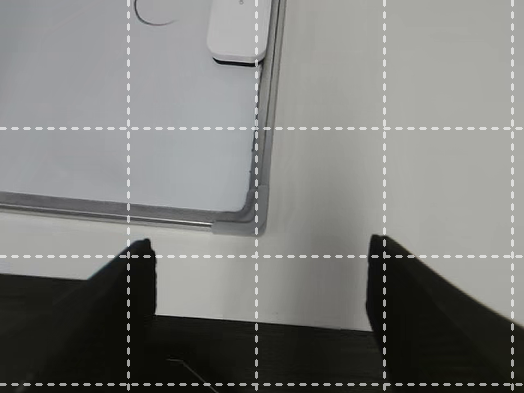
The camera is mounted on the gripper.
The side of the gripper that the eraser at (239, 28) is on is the left.
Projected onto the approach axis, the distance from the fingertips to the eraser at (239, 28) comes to 13.8 inches.
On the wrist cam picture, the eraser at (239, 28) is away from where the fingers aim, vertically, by 1.8 inches up.
